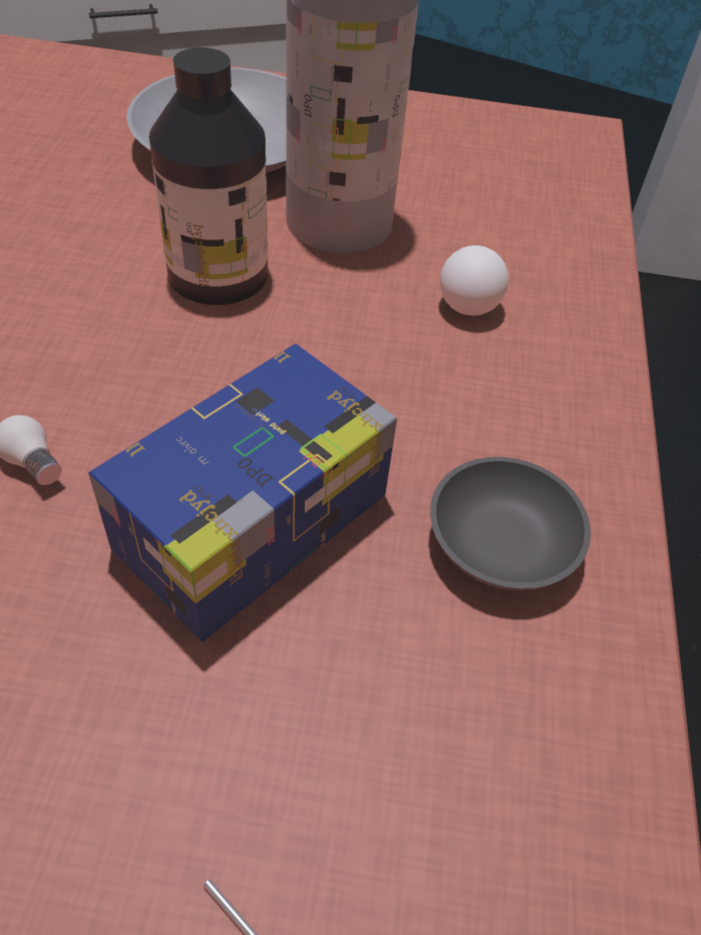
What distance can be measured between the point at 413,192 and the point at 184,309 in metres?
0.211

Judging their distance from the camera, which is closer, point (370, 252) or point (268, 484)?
point (268, 484)

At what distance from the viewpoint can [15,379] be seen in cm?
46.9

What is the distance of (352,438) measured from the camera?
37.5cm

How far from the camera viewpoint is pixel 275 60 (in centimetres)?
204.5

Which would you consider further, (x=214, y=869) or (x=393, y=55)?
(x=393, y=55)

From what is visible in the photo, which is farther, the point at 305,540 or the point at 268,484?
the point at 305,540

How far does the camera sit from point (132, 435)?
44.8 cm

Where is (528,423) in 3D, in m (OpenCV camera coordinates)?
(0.102, -0.025, 0.472)

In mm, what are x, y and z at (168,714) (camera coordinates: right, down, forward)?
(-78, 105, 350)

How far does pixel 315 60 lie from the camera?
18.41 inches

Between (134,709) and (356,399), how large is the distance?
0.170 metres

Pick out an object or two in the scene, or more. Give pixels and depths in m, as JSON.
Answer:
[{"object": "ball", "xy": [474, 280], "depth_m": 0.497}, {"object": "bowl", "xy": [509, 523], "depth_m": 0.420}]

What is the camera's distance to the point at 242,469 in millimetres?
359

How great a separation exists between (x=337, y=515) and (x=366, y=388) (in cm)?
10.8

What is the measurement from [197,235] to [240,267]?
1.39 inches

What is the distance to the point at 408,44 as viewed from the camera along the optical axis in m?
0.474

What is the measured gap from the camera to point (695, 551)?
60.98 inches
